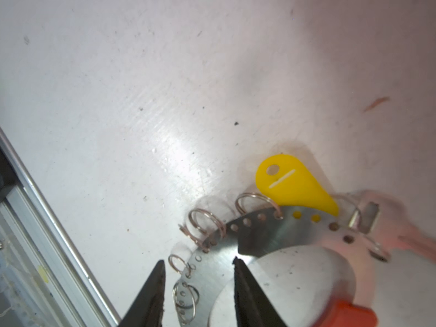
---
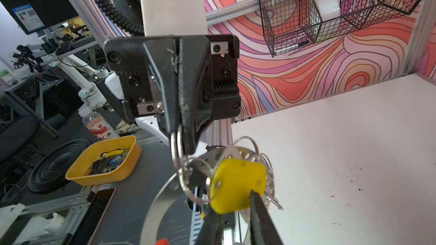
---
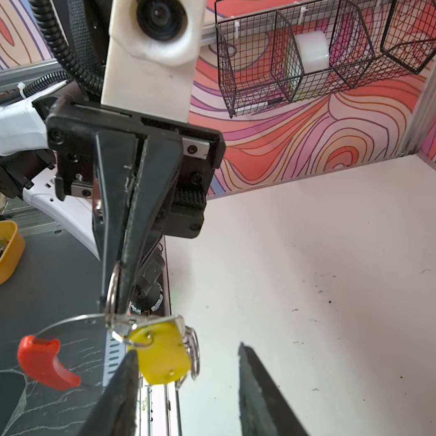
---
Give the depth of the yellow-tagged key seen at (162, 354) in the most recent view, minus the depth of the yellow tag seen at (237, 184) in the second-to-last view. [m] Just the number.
0.034

